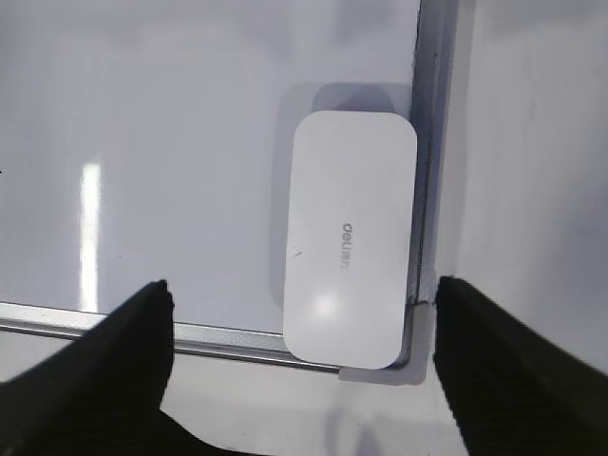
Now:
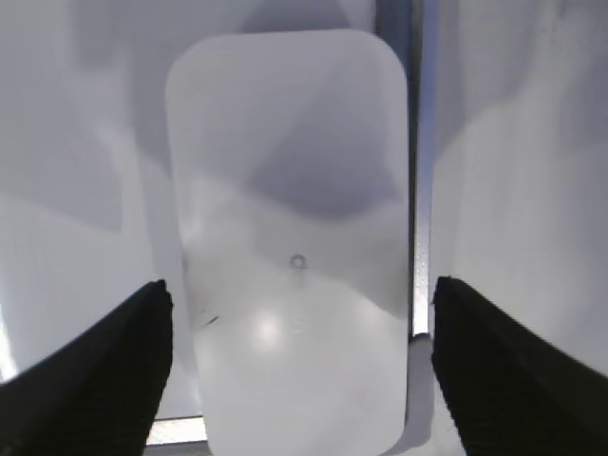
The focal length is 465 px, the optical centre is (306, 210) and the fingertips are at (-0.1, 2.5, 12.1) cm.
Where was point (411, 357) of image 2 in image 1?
[413, 312]
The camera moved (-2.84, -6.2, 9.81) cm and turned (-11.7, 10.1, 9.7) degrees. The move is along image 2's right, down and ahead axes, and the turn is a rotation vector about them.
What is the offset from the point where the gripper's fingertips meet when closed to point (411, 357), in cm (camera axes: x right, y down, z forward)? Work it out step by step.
In image 1: (413, 312)
Lens distortion: small
With the camera's turn undone = (413, 312) rotated by (11.7, -10.1, -9.7) degrees = (335, 203)
Disparity in y = 203 - 357 = -154 px
Pixels from centre = 203 - 210 = -7 px
Depth = (focal length * move down - pixels from centre * move ahead) / disparity = (465 * (-6.2) - (-7) * 9.81) / (-154) = (-2883 - (-68.67)) / (-154) = -2814.33 / (-154) = 18.3 cm
Right of the camera = (x - centre x) * depth / focal length = (411 - 306) * 18.3 / 465 = 4.1 cm
Down from the camera = (y - centre y) * depth / focal length = (357 - 210) * 18.3 / 465 = 5.8 cm
From the fingertips = (right, down, depth) - fingertips = (4.1, 5.8, 18.3) - (-0.1, 2.5, 12.1) = (4.2, 3.3, 6.2) cm
Between the fingers? no
